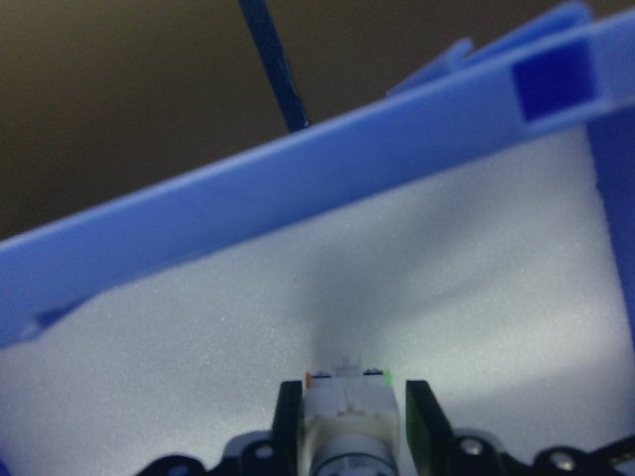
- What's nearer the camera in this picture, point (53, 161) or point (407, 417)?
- point (407, 417)
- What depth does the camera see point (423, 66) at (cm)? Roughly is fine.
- 19 centimeters
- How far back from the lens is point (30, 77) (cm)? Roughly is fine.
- 19 centimeters
